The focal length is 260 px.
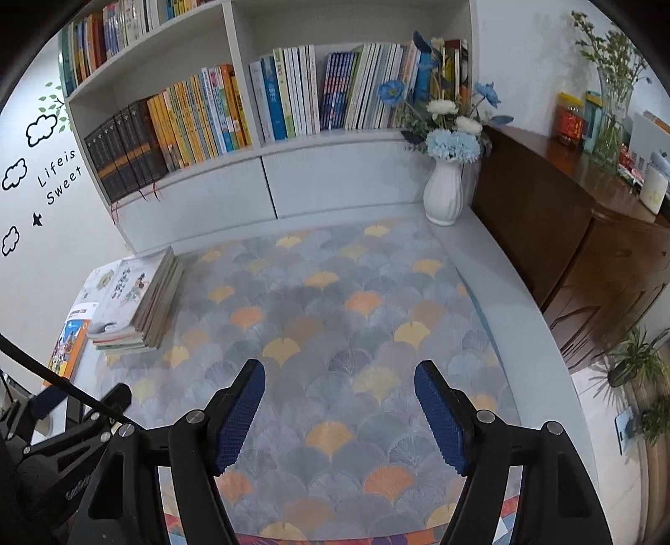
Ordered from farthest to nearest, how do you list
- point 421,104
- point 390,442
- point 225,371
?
point 421,104, point 225,371, point 390,442

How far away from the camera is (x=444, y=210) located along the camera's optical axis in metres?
0.50

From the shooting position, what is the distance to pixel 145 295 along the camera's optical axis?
36.8 centimetres

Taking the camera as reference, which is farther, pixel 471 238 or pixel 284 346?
pixel 471 238

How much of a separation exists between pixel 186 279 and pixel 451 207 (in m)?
0.59

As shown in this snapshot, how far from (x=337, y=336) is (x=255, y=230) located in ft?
1.20

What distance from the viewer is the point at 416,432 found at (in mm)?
267

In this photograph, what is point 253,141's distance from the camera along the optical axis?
456 millimetres

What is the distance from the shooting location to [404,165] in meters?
0.53

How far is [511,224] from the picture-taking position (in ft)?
1.39

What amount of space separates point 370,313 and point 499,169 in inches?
16.14

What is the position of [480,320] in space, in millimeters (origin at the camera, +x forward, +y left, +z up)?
(362, -226, -38)

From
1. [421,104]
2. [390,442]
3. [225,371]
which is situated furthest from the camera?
[421,104]

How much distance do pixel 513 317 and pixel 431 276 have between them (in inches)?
6.43

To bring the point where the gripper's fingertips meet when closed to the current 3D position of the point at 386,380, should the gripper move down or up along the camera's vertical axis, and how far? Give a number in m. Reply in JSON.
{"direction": "down", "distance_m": 0.073}

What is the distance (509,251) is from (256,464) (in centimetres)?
58.0

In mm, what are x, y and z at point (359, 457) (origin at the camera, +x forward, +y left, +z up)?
(256, -25, -186)

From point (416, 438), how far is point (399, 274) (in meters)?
0.27

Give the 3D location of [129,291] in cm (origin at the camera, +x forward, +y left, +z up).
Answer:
(39.1, 41.4, 0.9)

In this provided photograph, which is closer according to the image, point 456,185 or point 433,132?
point 433,132

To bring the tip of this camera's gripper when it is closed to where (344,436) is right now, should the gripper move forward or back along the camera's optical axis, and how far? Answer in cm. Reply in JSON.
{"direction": "forward", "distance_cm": 14.6}

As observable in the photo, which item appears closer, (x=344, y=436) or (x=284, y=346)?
(x=344, y=436)

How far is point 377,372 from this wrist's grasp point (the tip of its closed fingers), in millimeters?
211

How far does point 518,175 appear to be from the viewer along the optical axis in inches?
14.11

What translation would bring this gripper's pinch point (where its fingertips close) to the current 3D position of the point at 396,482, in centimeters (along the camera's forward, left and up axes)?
(10.2, -6.5, -17.3)

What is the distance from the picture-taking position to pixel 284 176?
0.53m

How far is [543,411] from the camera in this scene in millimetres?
249
